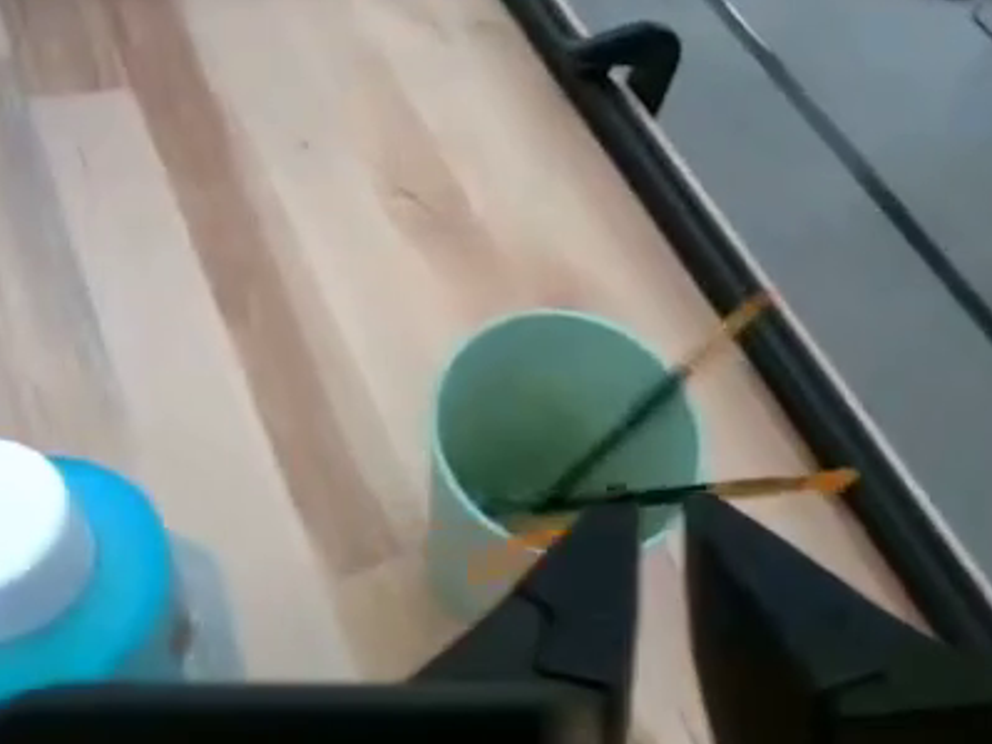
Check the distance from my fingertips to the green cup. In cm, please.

approx. 17.6 cm

